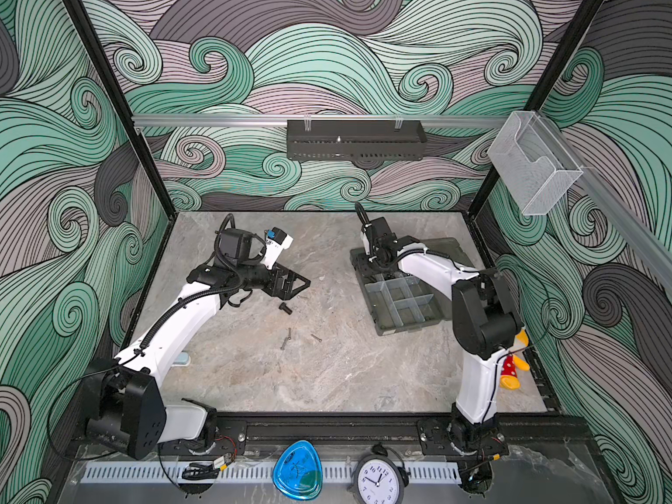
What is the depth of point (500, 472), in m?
0.710
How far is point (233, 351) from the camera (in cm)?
89.2
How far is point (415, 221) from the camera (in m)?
1.214
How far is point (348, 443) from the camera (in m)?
0.751
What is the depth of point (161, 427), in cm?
45.7
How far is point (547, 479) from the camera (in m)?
0.701
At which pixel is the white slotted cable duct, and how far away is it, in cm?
(436, 471), 71.4 cm
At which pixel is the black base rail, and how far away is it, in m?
(517, 437), 0.763 m
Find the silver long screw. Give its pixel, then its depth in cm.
(290, 329), 93.2 cm
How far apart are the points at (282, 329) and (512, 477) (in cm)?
63.4
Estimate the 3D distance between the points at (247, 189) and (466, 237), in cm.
84.0
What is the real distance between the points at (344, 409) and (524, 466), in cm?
41.4
